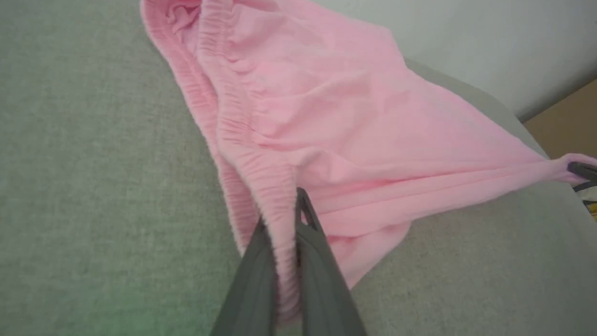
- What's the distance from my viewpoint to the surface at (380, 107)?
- 19.0cm.
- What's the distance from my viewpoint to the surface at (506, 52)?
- 61.8cm.
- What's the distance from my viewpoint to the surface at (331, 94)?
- 16.7cm.
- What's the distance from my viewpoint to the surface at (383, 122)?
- 18.3cm.
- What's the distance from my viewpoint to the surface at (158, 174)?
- 10.8cm.
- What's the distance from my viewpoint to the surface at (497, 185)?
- 17.5cm.
